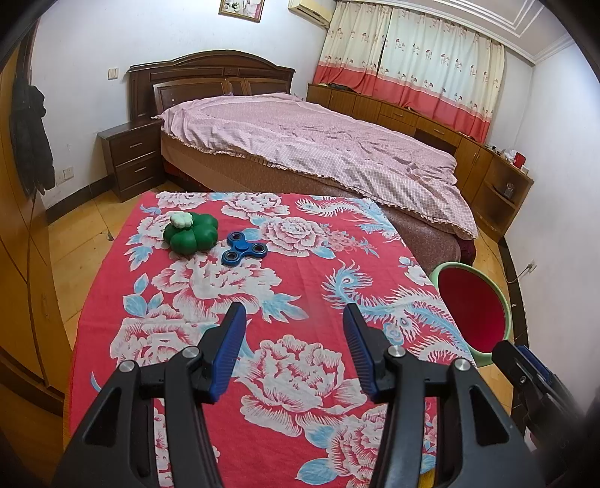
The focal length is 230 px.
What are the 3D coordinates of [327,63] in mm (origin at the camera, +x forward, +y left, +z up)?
(2604, -458, 2758)

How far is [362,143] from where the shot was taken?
4.097ft

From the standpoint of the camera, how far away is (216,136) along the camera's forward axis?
1.089 metres

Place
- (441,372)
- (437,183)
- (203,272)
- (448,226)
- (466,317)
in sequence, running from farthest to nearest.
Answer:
(437,183), (448,226), (466,317), (203,272), (441,372)

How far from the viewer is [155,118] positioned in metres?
1.254

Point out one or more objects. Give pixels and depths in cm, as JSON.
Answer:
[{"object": "red floral cloth", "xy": [262, 300], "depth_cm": 29.6}, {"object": "pink-covered bed", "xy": [307, 150], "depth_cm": 95.0}, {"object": "green clover-shaped toy", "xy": [191, 234], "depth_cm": 32.8}, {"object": "blue fidget spinner", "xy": [243, 252], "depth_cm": 34.6}]

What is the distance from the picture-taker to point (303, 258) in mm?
367

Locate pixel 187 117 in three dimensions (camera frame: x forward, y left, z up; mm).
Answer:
(1246, 738, 883)

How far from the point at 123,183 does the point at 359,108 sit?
2898 millimetres

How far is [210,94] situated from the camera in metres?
1.629

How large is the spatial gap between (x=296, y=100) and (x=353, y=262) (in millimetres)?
2473

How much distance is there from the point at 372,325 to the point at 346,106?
3268 mm

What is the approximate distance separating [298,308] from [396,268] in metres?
0.199

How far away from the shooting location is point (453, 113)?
2.178 meters

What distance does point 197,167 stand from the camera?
120.3 centimetres

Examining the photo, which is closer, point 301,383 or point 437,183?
point 301,383

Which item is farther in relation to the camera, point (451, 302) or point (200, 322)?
point (451, 302)

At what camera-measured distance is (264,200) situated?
1.574ft
